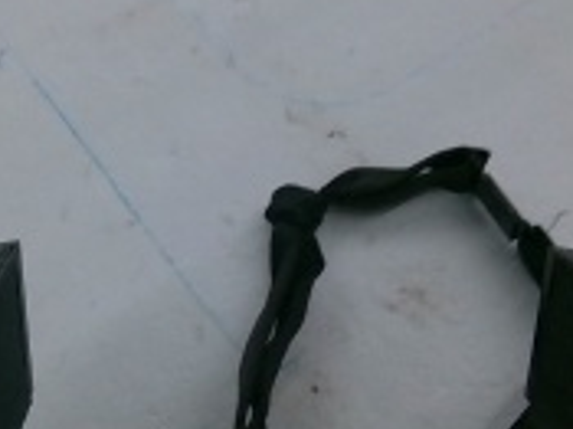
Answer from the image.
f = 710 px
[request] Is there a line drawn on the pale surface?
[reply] Yes, there is.
[request] Between the spot located at (433, 8) and the surface at (554, 404), what's the distance? (in millimetres)
[reply] About 164 millimetres
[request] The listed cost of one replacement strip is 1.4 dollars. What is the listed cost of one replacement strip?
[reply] 1.4 dollars
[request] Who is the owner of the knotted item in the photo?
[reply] The photo cannot show this.
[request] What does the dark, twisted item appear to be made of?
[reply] It appears to be made of a soft, flexible material such as fabric.
